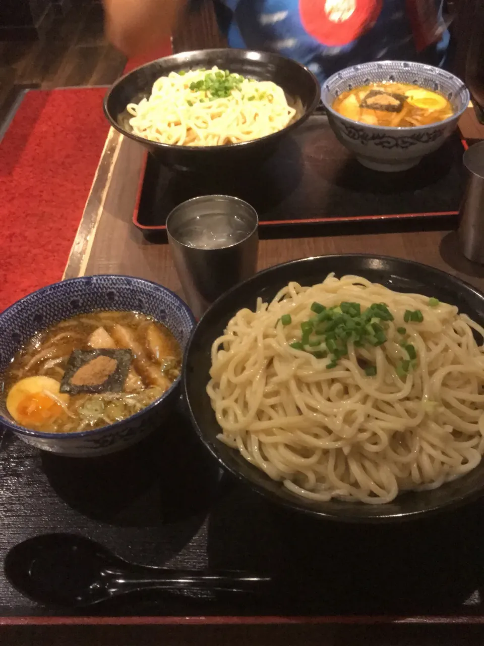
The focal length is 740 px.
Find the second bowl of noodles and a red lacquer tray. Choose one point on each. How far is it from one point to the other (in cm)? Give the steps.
Second bowl of noodles: pixel (213, 105), depth ≈ 83.3 cm
Red lacquer tray: pixel (316, 189), depth ≈ 78.0 cm
Gap across the image ≈ 15.2 cm
Depth gap = 83.3 − 78.0 = 5.3 cm
Distance = √(gap across the image² + depth gap²) = √(15.2² + 5.3²) = 16.1 cm
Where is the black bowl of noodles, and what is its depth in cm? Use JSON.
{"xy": [224, 60], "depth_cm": 89.0}
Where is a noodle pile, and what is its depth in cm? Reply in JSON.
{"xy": [210, 110], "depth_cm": 83.3}
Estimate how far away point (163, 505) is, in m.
0.555
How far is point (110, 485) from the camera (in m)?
0.566
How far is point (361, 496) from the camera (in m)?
0.504
